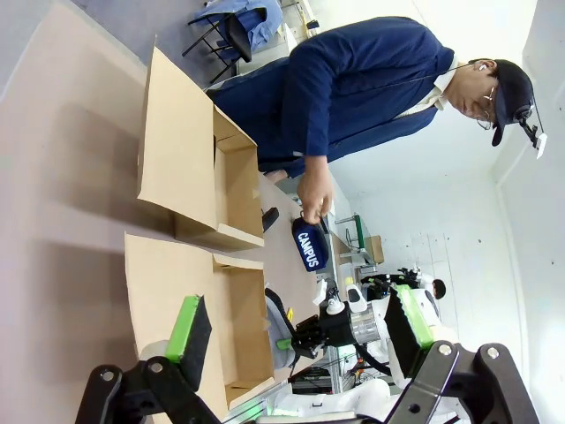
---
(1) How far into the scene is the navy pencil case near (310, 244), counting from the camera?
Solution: about 115.9 cm
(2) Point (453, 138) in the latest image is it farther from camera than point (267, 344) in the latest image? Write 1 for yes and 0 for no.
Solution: 1
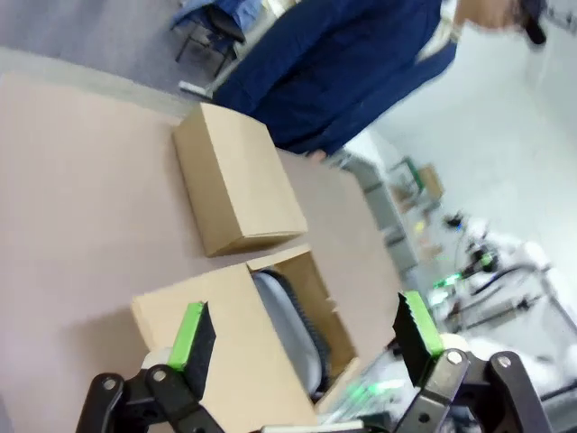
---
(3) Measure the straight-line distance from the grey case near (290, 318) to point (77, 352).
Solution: about 29.9 cm
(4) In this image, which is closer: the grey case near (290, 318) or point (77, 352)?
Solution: point (77, 352)
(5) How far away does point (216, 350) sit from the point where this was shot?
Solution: about 31.4 cm
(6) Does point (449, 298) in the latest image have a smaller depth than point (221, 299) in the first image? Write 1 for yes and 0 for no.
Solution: 0
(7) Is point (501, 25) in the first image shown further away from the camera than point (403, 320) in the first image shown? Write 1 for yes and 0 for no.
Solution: 1
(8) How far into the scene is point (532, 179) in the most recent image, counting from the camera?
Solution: about 269.5 cm
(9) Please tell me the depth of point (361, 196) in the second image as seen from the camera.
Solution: about 121.9 cm
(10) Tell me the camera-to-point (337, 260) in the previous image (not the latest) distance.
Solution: about 214.8 cm
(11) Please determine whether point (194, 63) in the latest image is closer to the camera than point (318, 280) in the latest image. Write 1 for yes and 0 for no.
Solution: 0
